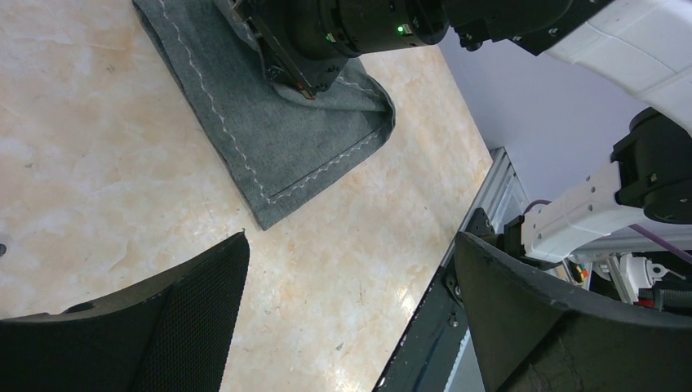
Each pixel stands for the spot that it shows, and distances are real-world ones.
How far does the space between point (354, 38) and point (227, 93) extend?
0.634 feet

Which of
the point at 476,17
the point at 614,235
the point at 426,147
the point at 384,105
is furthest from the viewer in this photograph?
the point at 614,235

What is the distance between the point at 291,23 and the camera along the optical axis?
0.25 meters

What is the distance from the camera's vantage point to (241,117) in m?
0.37

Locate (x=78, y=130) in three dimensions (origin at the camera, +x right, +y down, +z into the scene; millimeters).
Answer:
(-214, -51, 273)

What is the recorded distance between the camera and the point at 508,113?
0.77 metres

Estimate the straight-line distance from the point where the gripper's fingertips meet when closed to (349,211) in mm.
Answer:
307

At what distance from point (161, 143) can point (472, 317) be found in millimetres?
297

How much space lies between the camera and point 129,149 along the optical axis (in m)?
0.29

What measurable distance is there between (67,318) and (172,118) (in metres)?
0.30

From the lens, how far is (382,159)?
0.52 metres

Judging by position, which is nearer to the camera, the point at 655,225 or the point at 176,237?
the point at 176,237

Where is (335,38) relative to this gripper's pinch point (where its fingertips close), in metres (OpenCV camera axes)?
(-0.011, -0.123, 0.082)

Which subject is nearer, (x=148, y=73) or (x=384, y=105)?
(x=148, y=73)

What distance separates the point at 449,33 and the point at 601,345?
76.2 centimetres

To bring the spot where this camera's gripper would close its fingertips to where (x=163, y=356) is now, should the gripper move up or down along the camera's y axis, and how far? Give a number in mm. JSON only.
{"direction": "down", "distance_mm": 18}

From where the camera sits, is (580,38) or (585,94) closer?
(580,38)

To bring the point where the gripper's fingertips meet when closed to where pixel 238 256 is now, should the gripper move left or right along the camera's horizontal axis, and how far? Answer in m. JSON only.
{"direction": "left", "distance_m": 0.043}

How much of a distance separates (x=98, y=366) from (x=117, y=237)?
0.26 m

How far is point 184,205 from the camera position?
0.32m

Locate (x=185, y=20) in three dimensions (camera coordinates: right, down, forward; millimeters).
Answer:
(-165, -174, 346)

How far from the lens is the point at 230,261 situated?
12.6 centimetres

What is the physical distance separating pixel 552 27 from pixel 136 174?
1.033ft

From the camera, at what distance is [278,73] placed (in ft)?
1.10

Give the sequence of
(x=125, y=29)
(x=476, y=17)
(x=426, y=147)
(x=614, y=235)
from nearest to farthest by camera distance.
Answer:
1. (x=476, y=17)
2. (x=125, y=29)
3. (x=426, y=147)
4. (x=614, y=235)

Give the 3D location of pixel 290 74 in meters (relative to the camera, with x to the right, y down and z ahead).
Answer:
(-0.048, -0.096, 0.279)

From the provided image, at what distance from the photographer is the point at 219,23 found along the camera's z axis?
372 mm
